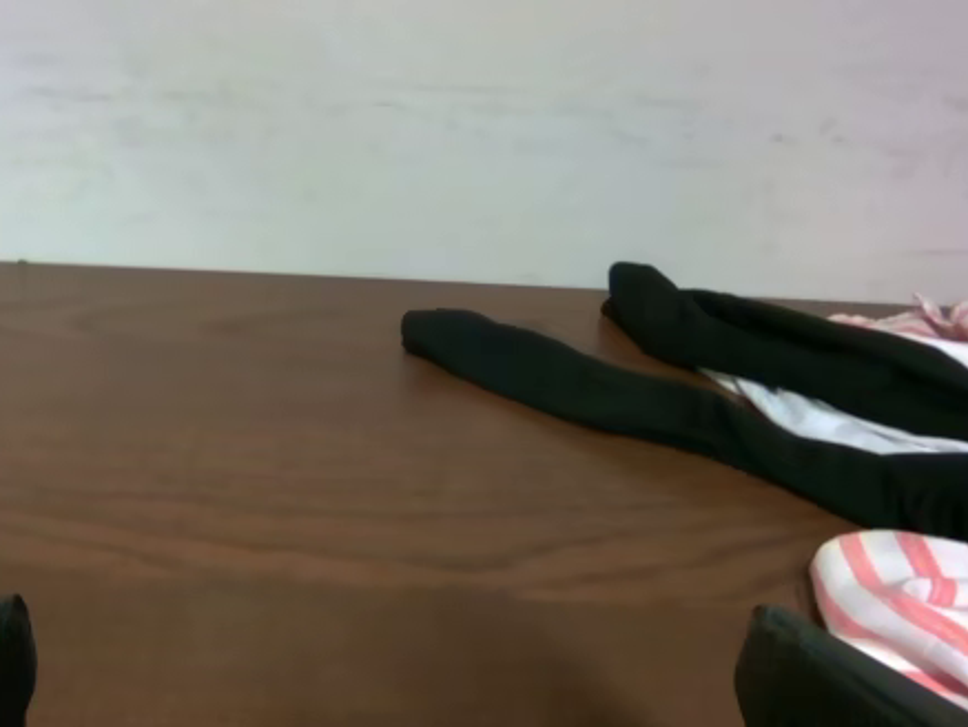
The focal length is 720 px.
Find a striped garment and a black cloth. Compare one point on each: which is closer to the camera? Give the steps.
Striped garment: at (927, 599), depth ~ 27.3 cm
Black cloth: at (887, 377), depth ~ 39.3 cm
Comparison: 27.3 < 39.3
Closer to the camera: striped garment
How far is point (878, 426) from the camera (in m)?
0.401
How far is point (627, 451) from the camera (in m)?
0.414
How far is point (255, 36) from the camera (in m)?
0.506
